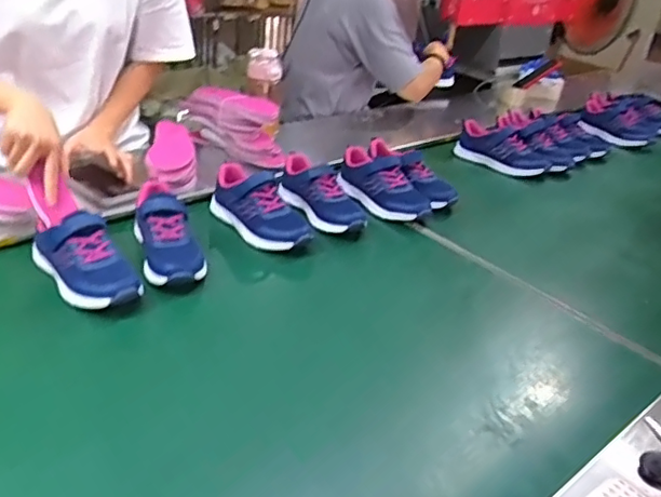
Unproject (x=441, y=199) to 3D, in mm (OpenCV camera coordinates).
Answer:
(216, -96, 1223)

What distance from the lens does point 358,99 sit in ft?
5.573

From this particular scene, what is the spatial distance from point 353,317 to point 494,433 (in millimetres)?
236

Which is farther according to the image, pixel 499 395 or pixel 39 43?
pixel 39 43

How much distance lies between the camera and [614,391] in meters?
0.808

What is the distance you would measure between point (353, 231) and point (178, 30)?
0.544 meters

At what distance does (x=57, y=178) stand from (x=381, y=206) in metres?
0.565

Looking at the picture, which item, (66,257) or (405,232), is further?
(405,232)

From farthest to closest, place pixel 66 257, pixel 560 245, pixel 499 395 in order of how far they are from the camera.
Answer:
pixel 560 245, pixel 66 257, pixel 499 395

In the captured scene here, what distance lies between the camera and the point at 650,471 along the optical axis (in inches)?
25.47

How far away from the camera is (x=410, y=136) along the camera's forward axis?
2.020m

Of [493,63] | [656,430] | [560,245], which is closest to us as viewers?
[656,430]

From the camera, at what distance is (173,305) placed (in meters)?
0.888

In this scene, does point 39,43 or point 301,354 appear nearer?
point 301,354

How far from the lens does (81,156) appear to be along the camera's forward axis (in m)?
1.172

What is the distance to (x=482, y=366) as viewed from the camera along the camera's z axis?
2.616 feet

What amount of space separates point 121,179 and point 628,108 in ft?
4.889

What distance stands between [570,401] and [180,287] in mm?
551

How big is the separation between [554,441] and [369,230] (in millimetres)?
514

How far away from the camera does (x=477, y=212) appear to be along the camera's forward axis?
1501 mm

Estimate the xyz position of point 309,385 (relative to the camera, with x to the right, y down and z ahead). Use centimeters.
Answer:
(-2.7, 17.5, 80.2)

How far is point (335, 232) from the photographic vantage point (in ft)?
3.507

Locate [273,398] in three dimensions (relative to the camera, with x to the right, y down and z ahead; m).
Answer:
(-0.073, 0.192, 0.805)
